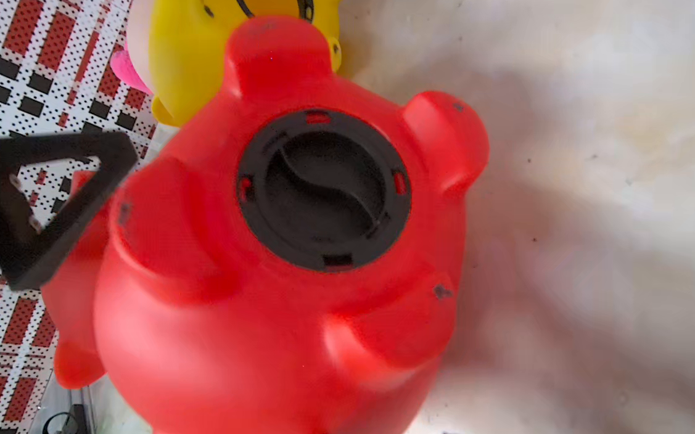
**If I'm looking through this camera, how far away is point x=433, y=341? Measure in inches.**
3.5 inches

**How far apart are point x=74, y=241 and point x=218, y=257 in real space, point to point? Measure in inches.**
5.9 inches

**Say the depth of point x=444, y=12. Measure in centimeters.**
21.2 centimeters

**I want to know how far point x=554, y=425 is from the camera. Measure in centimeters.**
11.6 centimeters

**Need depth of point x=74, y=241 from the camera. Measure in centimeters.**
20.3 centimeters

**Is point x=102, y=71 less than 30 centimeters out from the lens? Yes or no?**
No

